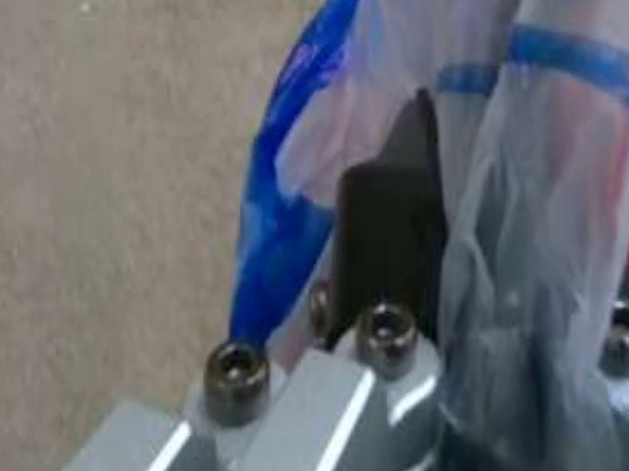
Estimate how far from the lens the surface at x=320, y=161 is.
141mm.
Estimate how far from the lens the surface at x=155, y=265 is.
504mm.
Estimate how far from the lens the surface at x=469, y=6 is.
108mm.
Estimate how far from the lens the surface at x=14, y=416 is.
457mm.
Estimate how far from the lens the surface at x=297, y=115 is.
148mm.
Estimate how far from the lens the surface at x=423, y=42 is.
116mm.
